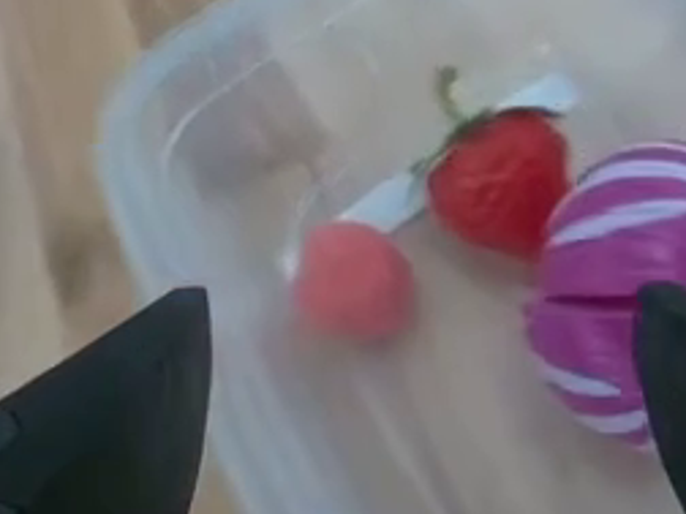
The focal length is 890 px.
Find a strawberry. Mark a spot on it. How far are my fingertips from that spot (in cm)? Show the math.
Where the fingertips would meet: pixel (428, 316), depth: about 10.9 cm
Strawberry: pixel (502, 180), depth: about 17.9 cm
Ahead = object depth - fingertip depth = 17.9 - 10.9 = 7.0 cm
Right of the fingertips: about 2.2 cm
Down from the fingertips: about -1.5 cm
Total distance = sqrt(ahead^2 + right^2 + down^2) = sqrt(7.0^2 + 2.2^2 + (-1.5)^2) = 7.5 cm
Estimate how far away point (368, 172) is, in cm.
22.3
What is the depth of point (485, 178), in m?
0.179
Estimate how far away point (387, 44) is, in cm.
24.0
